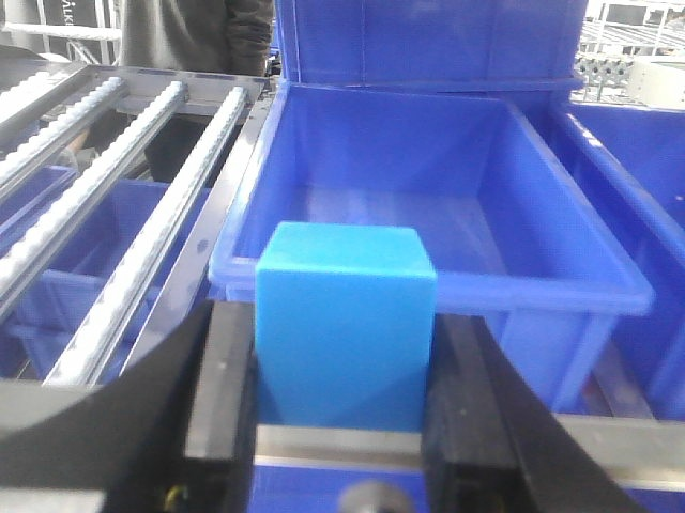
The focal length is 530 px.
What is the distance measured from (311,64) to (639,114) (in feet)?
1.683

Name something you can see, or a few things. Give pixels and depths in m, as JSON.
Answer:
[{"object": "blue block", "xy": [344, 321], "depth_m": 0.099}]

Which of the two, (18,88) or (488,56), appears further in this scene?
(18,88)

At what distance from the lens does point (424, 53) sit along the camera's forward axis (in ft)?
2.606

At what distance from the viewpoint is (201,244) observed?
0.628m

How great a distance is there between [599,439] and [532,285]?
0.120m

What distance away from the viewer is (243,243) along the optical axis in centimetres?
47.2

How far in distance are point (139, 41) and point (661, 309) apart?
126.8cm

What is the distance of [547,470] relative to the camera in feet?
0.225

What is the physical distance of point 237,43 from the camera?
1.290m

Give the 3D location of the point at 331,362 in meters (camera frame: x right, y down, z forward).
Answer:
(0.000, 0.026, 0.102)

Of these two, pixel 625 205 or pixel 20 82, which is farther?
pixel 20 82

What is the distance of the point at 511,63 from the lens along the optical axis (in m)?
0.797

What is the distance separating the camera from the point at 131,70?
1301 mm

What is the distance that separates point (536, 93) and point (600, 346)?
491 mm

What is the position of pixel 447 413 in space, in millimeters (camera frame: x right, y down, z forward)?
(19, 29, 85)

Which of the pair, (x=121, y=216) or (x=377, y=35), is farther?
(x=121, y=216)

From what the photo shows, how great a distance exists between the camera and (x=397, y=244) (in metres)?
0.111
